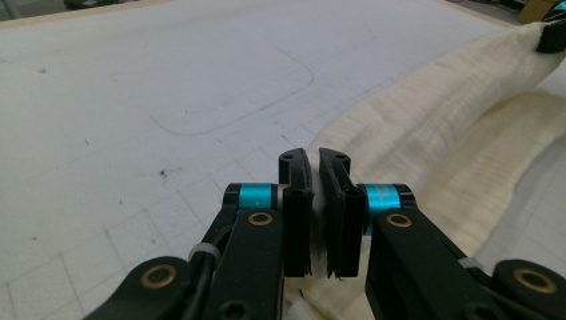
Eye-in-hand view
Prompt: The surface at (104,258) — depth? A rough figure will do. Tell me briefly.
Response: About 135 millimetres from the camera.

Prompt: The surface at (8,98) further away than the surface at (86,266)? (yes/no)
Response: yes

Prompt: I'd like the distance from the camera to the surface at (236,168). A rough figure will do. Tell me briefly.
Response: 181 millimetres from the camera.

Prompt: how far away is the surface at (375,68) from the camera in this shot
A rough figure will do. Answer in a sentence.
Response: The depth is 288 millimetres.

